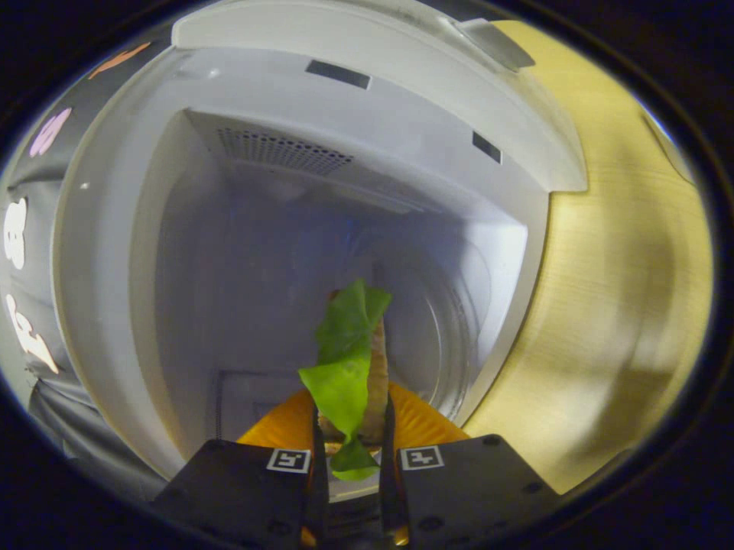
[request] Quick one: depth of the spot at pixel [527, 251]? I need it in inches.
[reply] 5.1in
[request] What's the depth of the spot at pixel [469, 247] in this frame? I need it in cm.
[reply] 16.2cm
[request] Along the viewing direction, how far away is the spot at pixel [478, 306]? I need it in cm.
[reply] 15.0cm
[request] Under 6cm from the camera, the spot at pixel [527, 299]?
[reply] no
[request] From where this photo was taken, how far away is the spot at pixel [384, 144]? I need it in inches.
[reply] 3.4in
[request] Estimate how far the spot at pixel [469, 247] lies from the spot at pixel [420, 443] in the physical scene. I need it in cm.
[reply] 14.0cm
